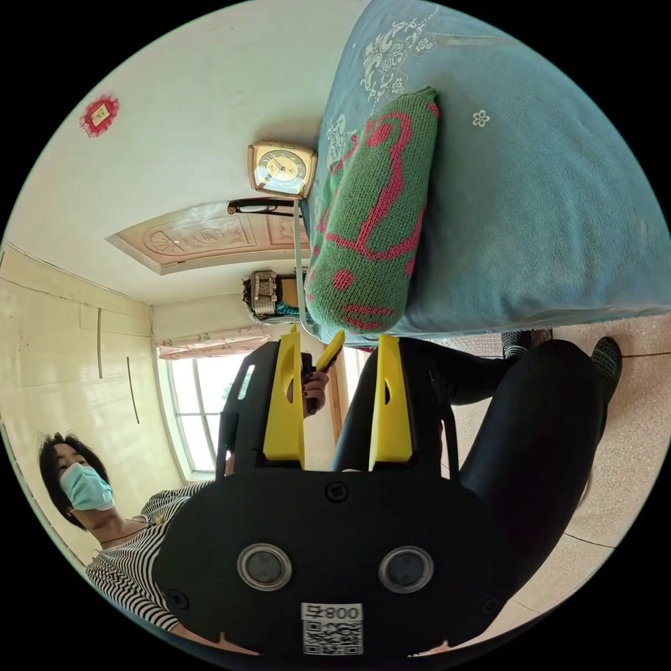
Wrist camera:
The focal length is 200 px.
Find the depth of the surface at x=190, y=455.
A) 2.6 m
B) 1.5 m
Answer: A
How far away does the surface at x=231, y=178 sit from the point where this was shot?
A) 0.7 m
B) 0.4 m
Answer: A
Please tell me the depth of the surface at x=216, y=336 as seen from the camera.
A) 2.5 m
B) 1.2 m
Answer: A
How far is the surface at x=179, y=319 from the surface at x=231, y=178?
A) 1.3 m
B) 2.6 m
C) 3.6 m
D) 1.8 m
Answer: B
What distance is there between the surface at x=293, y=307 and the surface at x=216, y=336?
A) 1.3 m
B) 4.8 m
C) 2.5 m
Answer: A
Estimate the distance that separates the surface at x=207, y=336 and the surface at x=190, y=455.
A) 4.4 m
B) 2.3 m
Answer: B
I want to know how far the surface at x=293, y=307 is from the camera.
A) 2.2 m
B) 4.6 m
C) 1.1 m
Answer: A
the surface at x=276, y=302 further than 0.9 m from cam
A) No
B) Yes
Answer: B
